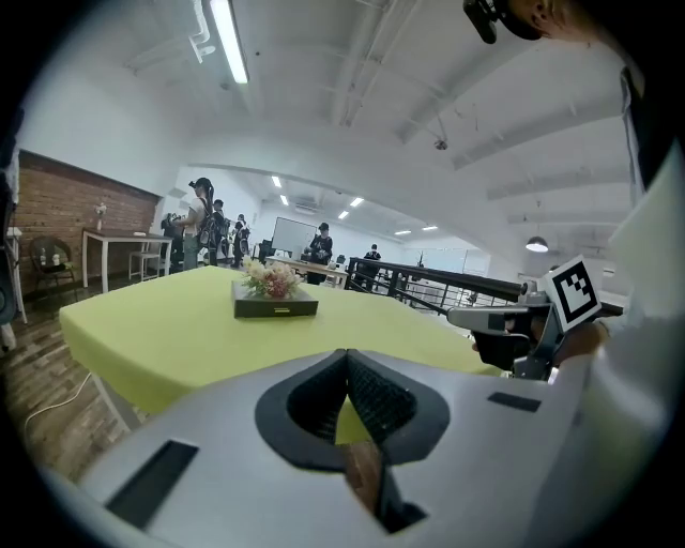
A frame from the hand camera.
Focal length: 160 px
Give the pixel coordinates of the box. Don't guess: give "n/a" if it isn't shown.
(275,306)
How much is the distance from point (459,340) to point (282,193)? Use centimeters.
590
